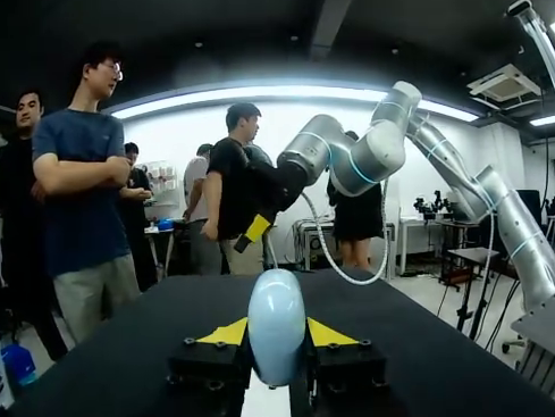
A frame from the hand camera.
range the case @ (276,331) to the surface at (397,206) (centimetres) = 302
the case @ (276,331) observed depth (centimetres) = 9
nearest to cam (the surface at (320,201)|the surface at (411,292)) = surface at (411,292)
closer: the surface at (303,209) or the surface at (397,206) = surface at (397,206)
nearest to cam (the surface at (351,100)|the surface at (152,49)) = surface at (152,49)
